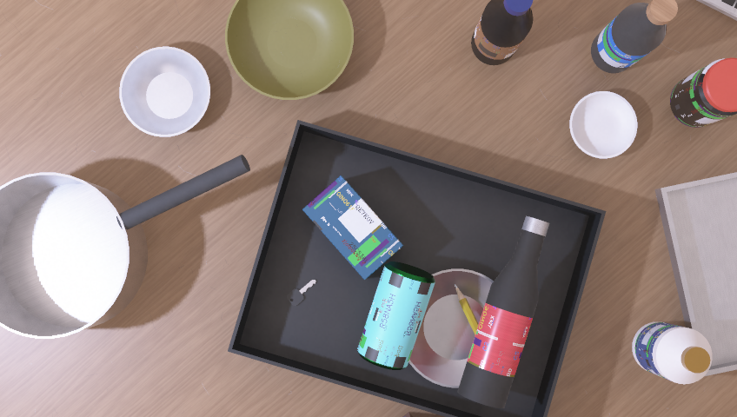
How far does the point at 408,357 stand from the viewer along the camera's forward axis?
1.252 meters

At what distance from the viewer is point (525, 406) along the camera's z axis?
1.315m

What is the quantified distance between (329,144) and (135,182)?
0.261 m

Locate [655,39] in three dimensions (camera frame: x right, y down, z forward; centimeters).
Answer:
(33.5, -19.7, 117.9)

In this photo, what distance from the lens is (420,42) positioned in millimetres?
1341

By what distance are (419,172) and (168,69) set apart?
358 millimetres

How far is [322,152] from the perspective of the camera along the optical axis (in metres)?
1.331

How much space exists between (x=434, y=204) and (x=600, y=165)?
0.739ft

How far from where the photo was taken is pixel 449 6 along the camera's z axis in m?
1.343

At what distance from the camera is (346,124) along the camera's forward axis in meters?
1.336

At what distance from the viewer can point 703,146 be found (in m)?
1.333

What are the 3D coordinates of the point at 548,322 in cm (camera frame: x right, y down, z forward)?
(23.5, 14.9, 132.0)

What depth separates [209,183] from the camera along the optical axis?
1.196 metres

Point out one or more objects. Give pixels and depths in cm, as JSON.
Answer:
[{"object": "bottle", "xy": [632, 35], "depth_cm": 117.9}, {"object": "bowl", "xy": [164, 91], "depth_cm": 133.4}]

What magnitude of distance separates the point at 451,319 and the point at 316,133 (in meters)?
0.299
